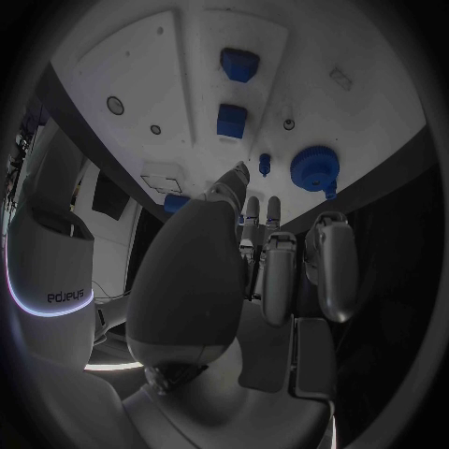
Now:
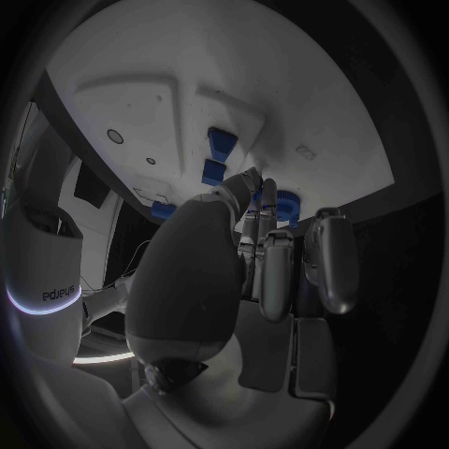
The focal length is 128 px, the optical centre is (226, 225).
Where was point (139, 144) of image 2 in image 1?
[141, 107]
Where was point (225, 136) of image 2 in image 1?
[243, 57]
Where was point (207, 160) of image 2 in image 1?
[221, 105]
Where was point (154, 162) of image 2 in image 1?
[160, 130]
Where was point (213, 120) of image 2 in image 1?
[226, 37]
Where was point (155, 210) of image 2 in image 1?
[169, 205]
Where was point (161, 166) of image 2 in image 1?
[167, 133]
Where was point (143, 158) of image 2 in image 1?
[147, 128]
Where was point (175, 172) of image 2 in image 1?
[185, 139]
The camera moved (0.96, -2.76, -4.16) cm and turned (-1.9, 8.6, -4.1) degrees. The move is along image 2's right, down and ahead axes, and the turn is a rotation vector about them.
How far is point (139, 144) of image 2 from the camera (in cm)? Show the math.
In image 1: (141, 107)
Lens distortion: too large to triangulate
Estimated depth ≈ 11.2 cm
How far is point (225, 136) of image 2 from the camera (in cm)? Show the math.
In image 1: (243, 57)
Lens distortion: too large to triangulate
Estimated depth ≈ 9.0 cm
